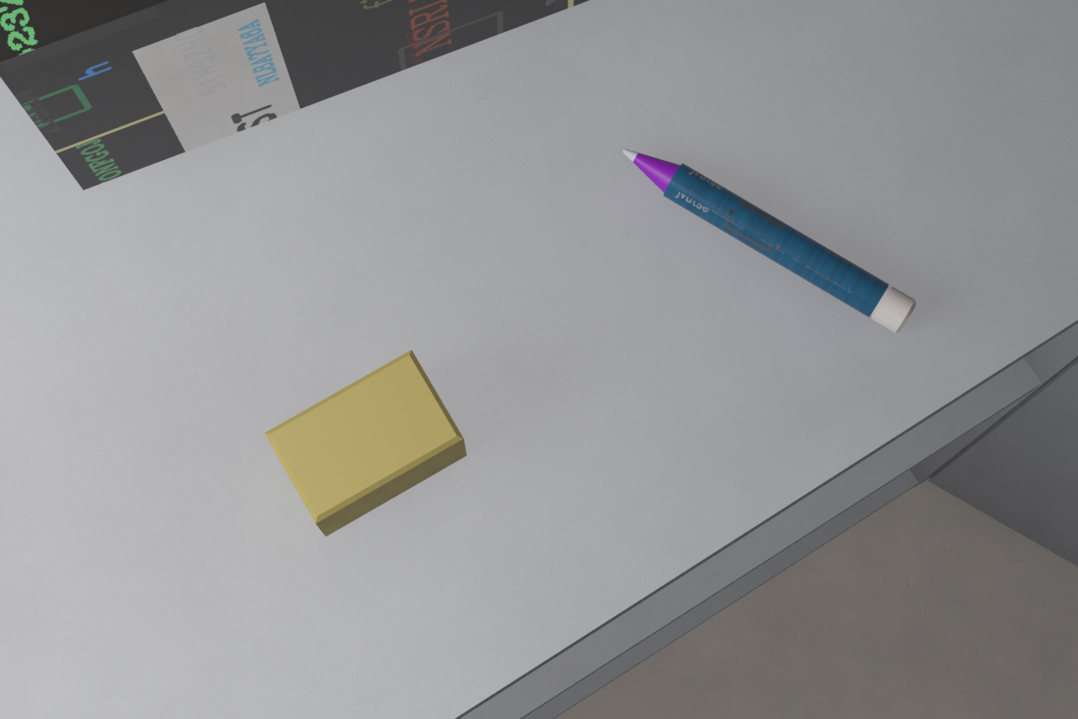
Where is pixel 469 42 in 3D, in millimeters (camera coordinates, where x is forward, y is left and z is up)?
(573, 20, 91)

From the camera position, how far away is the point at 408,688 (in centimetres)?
53.6

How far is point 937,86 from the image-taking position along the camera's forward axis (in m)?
0.574

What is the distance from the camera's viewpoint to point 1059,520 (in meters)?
1.031

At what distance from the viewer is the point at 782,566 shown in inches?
42.60

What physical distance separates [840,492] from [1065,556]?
0.320m

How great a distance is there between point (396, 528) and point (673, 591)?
0.935 feet

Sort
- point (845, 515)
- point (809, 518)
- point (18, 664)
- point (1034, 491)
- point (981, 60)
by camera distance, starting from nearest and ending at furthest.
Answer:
point (18, 664)
point (981, 60)
point (809, 518)
point (1034, 491)
point (845, 515)

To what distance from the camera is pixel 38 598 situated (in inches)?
21.31

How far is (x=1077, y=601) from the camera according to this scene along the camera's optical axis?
3.589ft

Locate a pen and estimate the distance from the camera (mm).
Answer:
(778, 241), 553 mm

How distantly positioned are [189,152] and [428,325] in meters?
0.086

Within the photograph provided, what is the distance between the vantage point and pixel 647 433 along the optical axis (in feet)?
1.811

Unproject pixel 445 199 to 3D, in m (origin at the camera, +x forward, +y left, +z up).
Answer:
(0.566, 0.027, 0.045)

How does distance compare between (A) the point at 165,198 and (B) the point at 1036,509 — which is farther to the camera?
(B) the point at 1036,509

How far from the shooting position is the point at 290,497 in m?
0.548

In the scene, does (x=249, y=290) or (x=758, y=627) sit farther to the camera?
(x=758, y=627)

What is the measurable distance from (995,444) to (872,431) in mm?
440
